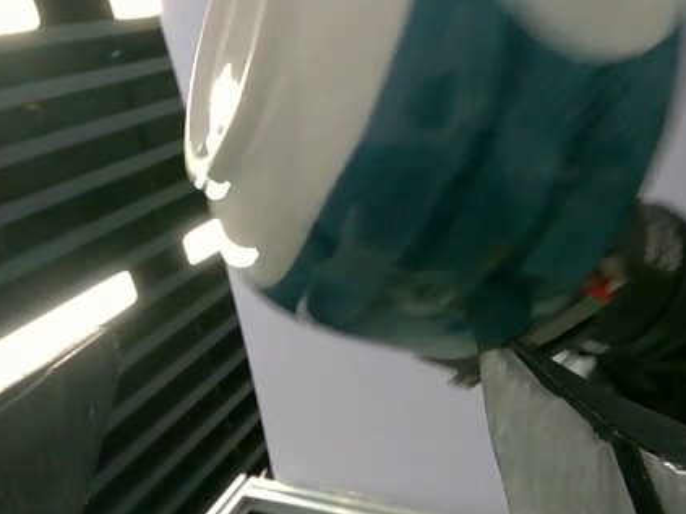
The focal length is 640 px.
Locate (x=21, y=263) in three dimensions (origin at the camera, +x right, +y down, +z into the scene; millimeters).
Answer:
(-1152, 23, 2234)

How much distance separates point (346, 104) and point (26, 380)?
2.78 inches

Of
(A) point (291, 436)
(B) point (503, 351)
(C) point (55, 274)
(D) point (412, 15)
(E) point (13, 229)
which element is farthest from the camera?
(C) point (55, 274)

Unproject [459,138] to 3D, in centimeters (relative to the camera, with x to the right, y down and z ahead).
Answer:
(1.7, -1.7, 9.2)

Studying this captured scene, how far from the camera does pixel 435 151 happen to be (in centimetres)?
9.3

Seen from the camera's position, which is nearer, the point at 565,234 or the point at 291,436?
the point at 565,234

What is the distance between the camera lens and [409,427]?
757 mm

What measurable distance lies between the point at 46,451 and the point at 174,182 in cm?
289.8

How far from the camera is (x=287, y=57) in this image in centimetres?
9.8

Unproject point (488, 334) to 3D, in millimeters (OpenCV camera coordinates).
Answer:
(28, 15, 124)

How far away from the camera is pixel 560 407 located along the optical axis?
0.331 feet

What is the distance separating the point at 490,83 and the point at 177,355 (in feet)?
9.888

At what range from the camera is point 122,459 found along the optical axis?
8.704 feet

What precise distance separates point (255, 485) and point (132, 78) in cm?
208.8

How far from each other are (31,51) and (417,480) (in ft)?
6.868

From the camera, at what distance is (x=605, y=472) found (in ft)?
0.280

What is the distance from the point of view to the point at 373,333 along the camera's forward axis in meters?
0.124

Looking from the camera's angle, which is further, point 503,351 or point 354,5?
point 503,351

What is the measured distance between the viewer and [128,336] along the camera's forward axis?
274.3cm

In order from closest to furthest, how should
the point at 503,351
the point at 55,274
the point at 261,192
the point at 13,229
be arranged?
the point at 261,192
the point at 503,351
the point at 13,229
the point at 55,274

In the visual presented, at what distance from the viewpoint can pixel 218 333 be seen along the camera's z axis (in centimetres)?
312.9

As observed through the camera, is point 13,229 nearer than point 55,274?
Yes

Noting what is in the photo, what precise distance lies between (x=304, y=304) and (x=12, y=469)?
55 millimetres
